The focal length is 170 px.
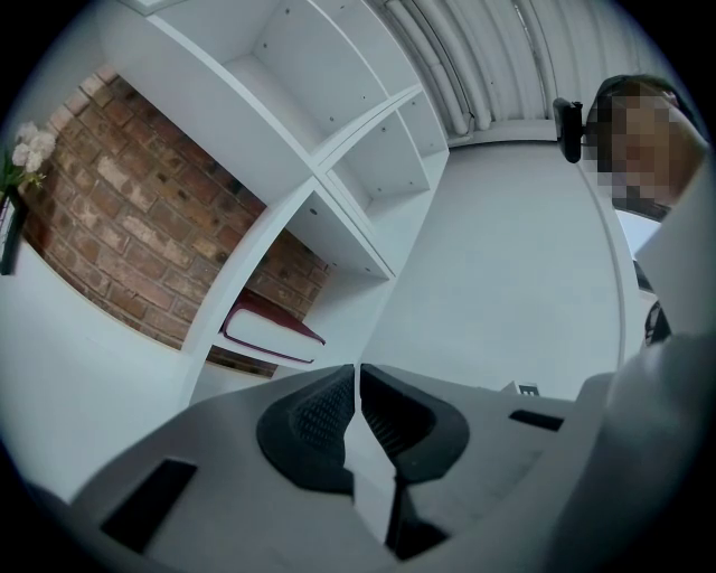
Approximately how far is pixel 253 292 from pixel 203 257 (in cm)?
16.8

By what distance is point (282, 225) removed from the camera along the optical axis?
0.200 metres

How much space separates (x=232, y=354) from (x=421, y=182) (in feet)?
2.596

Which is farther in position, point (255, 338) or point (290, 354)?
point (290, 354)

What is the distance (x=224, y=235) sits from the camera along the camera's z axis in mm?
372

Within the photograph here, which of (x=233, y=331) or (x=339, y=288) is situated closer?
(x=233, y=331)

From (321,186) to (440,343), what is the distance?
1.978 ft

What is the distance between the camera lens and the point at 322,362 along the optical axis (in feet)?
1.227

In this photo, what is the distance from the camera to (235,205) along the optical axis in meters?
0.375

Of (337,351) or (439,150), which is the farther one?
(439,150)

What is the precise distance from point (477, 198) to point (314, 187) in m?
0.963

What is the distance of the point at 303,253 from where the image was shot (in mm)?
554

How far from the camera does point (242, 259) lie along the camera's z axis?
19.7 cm

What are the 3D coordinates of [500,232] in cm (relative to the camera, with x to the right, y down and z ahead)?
(64.0, -23.7, 60.4)

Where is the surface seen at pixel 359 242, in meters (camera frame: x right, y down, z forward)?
(0.005, -0.078, 0.300)

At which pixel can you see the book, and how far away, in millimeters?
(270, 326), 207 millimeters

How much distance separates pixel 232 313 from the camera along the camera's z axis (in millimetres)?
173

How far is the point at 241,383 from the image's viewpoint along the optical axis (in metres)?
0.382
